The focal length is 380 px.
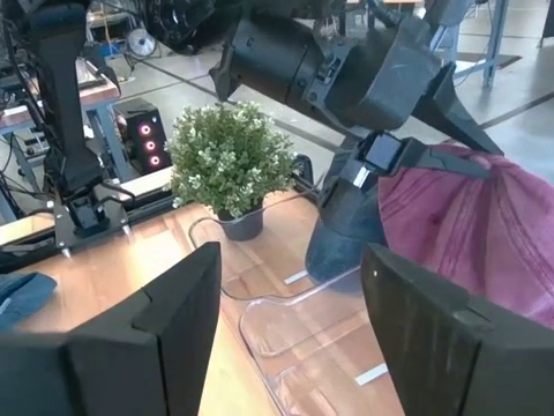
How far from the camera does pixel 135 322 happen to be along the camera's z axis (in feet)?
0.20

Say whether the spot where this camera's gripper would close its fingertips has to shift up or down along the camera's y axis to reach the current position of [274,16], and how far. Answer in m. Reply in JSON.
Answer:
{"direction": "up", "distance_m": 0.152}

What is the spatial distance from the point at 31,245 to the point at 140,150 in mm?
2178

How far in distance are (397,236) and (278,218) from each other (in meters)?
0.32

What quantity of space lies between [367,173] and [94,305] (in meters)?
0.44

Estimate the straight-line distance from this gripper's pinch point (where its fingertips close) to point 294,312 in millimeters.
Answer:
380

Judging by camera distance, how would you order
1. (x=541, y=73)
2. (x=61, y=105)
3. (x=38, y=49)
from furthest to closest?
(x=541, y=73), (x=61, y=105), (x=38, y=49)

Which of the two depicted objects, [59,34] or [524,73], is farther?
[524,73]

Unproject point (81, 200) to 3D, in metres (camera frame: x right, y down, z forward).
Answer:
(-0.346, -0.013, 0.634)

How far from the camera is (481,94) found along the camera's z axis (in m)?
3.40

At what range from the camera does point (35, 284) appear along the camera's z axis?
50.0 centimetres

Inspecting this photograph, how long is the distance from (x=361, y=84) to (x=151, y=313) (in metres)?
0.21

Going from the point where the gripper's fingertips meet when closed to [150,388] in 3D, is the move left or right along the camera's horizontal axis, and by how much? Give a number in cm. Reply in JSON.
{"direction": "left", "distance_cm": 2.3}

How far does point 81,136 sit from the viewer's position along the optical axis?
1.826 feet

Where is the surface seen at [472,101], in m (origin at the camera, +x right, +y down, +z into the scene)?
(1.688, -0.926, 3.310)

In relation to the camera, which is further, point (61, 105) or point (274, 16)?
point (61, 105)

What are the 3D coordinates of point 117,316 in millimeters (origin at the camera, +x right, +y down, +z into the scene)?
(-28, 19, 64)

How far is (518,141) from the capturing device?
102.79 inches

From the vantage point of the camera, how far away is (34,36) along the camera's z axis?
404 millimetres

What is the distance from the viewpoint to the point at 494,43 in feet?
11.39

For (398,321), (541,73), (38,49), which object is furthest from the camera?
(541,73)

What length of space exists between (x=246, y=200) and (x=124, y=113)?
2.51 metres

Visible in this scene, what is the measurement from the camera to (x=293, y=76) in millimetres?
268

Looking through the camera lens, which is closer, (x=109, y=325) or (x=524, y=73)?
(x=109, y=325)

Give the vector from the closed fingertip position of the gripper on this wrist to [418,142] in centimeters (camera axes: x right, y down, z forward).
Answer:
(10.0, -6.6, 17.0)

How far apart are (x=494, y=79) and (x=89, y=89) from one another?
3.64 meters

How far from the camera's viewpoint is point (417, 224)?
1.113ft
